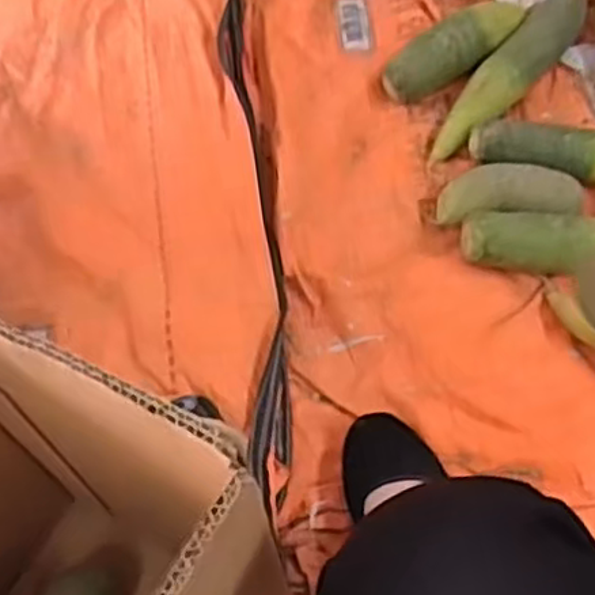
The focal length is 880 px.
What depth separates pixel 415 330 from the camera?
831 millimetres

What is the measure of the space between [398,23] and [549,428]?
518mm

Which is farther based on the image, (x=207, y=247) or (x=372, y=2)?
(x=372, y=2)

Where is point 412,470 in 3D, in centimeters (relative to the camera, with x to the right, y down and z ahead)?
(10.2, 15.4, 76.7)

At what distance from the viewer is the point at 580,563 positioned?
1.100ft

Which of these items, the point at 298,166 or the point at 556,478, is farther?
the point at 298,166

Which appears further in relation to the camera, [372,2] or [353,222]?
[372,2]

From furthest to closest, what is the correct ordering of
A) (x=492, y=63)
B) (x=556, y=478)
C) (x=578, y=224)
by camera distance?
(x=492, y=63)
(x=578, y=224)
(x=556, y=478)

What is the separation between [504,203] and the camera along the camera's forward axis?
0.897 meters

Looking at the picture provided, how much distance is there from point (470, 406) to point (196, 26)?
52.3 centimetres

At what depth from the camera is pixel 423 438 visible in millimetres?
792

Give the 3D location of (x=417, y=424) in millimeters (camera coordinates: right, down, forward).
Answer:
(111, 117, 797)

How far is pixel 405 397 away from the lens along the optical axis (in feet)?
2.648

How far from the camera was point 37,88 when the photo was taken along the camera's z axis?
0.969 meters

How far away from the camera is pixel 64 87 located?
38.18 inches

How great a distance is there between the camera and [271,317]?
835mm

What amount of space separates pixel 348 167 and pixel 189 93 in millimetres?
186

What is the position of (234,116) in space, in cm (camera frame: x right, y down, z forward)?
(-6.4, -18.7, 92.7)

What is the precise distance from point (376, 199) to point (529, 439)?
11.58 inches

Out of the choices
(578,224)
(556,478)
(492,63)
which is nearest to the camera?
(556,478)

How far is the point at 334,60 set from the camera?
101.2 centimetres

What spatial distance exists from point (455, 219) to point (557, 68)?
0.284 m

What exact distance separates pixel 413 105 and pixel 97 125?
1.124 feet
